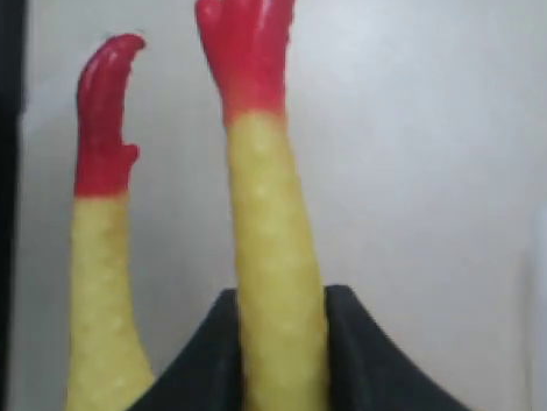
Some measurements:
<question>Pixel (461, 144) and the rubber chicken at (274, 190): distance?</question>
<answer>0.143 m.</answer>
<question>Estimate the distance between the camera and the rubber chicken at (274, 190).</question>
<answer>0.097 m.</answer>
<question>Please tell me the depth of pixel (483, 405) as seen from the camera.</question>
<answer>0.186 m.</answer>
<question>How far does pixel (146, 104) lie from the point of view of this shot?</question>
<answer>0.254 m.</answer>
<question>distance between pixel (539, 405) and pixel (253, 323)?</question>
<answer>0.133 m.</answer>
